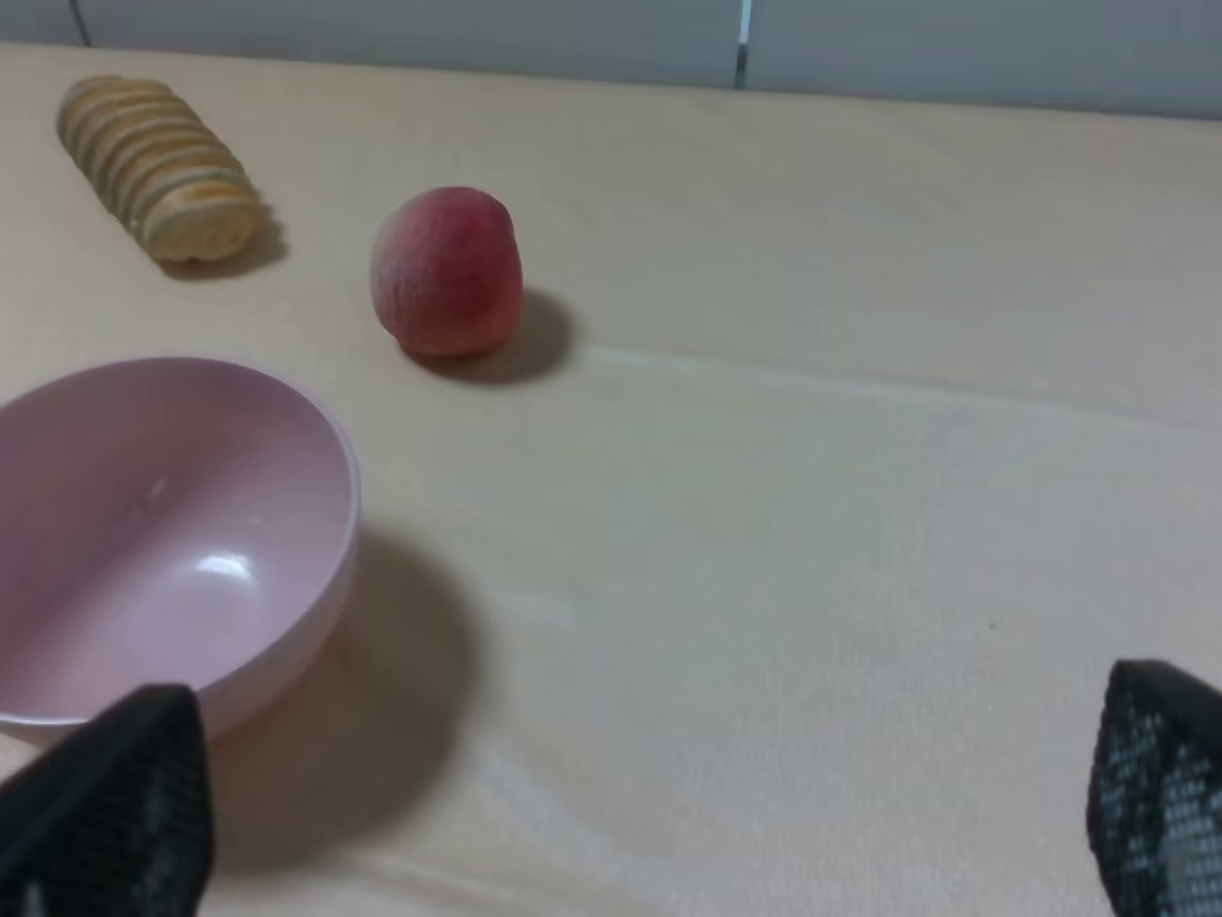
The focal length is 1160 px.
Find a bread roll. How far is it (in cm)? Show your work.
Position in the image: (159, 167)
Edge pixels: (111, 212), (206, 126)
Apparent size = √((206 - 111)² + (212 - 126)²) = 128 px
Physical size ≈ 6.3 cm
Depth = focal length × physical size / apparent size = 1160 × 6.3 / 128 = 57.1 cm
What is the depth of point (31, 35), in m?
0.715
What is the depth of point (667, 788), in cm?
39.7
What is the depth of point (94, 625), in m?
0.427
